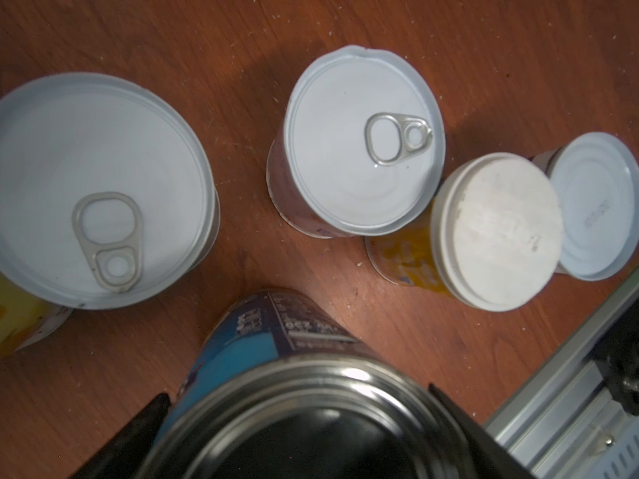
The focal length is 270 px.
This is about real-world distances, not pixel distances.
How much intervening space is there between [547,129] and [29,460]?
0.41m

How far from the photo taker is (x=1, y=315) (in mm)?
85

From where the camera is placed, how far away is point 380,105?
123 millimetres

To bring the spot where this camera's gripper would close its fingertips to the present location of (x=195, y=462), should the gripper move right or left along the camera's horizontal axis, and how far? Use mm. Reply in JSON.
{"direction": "left", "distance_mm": 18}

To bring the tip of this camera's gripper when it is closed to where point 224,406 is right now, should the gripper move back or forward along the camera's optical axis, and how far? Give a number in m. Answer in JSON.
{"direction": "back", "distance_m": 0.035}

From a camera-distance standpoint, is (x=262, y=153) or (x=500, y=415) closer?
(x=262, y=153)

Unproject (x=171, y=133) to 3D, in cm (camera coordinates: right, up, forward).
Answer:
(-5.4, 3.6, 9.6)

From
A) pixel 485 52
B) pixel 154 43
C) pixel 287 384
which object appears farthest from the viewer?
pixel 485 52

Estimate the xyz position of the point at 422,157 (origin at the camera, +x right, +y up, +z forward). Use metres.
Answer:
(0.047, 0.035, 0.129)

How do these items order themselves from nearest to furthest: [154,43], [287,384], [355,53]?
[287,384], [355,53], [154,43]

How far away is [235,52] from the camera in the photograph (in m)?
0.16

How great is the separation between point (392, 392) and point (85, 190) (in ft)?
0.37

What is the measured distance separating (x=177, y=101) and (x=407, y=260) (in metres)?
0.15

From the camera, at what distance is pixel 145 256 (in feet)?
0.31

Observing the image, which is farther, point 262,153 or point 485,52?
point 485,52

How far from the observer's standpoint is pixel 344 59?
11.6 centimetres

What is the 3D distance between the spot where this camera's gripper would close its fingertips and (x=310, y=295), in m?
0.09

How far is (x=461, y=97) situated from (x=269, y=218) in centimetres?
16.7

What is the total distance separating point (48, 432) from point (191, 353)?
80mm

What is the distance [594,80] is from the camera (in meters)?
0.26

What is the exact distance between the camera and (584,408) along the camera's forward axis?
25.0cm

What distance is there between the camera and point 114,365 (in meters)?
0.14

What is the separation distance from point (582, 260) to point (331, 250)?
0.454 feet

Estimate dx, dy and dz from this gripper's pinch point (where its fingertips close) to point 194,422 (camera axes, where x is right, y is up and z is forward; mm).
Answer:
(-19, 17, -36)

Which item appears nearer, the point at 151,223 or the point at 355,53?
the point at 151,223

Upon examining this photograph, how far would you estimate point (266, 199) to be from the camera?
166mm

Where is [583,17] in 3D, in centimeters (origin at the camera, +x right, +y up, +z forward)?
(21.8, 17.2, 25.0)
